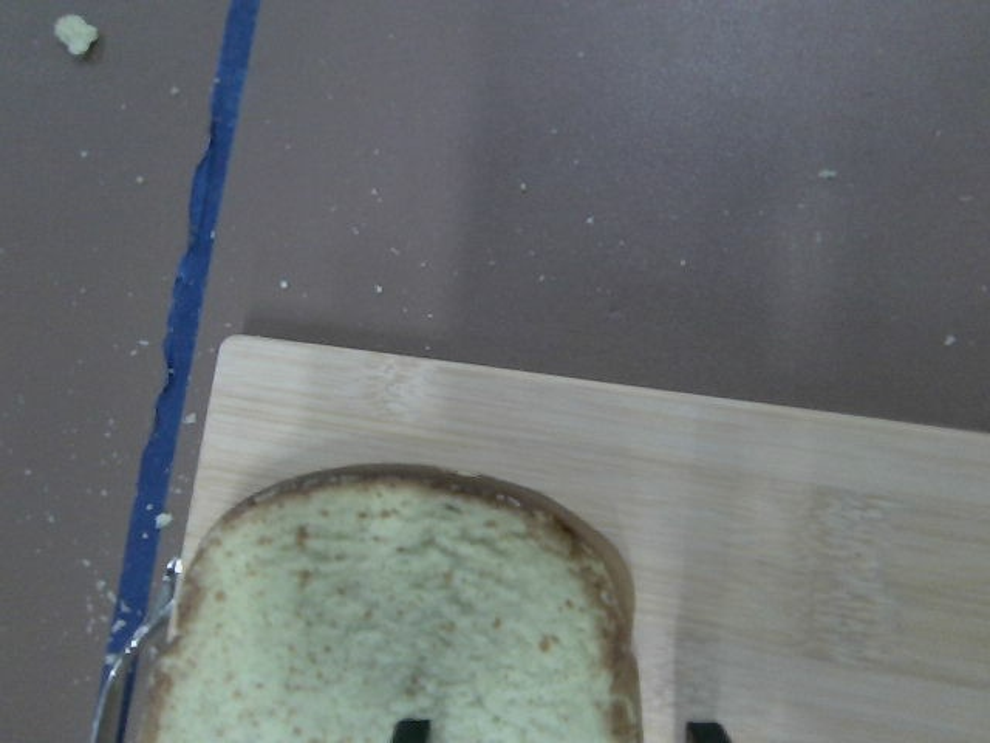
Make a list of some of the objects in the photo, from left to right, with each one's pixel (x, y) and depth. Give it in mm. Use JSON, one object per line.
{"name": "bread crumb", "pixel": [73, 31], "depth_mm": 225}
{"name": "metal utensil", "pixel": [110, 714], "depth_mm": 201}
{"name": "blue tape strip", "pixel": [136, 578], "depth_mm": 204}
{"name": "bread slice", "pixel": [348, 604], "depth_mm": 159}
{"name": "wooden cutting board", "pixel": [800, 576], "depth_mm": 163}

